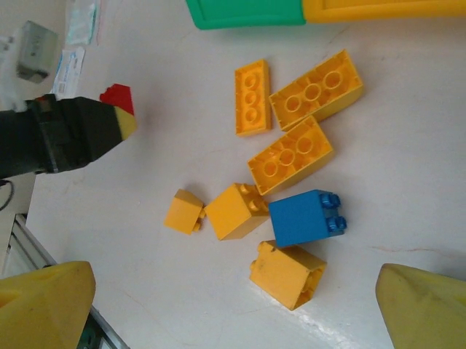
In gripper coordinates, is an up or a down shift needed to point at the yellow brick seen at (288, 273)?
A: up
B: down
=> B
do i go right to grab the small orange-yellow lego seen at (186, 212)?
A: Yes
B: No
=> B
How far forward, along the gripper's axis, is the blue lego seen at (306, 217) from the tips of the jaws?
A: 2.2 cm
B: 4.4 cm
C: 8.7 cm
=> C
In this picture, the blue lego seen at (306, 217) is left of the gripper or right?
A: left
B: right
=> B
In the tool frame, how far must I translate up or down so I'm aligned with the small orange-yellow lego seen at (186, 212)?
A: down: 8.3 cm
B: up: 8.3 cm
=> A
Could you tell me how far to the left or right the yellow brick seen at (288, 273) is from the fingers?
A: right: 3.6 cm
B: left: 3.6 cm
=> A
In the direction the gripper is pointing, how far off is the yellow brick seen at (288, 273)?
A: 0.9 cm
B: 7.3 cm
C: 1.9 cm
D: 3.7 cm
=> B
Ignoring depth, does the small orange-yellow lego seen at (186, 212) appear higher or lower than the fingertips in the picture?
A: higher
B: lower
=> A
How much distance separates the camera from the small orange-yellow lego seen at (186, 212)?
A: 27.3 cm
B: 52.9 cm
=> A
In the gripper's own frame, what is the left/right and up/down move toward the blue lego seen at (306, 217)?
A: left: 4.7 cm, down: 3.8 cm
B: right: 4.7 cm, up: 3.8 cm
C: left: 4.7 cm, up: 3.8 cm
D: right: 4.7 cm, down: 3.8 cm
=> D
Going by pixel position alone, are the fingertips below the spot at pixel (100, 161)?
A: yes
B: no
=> A
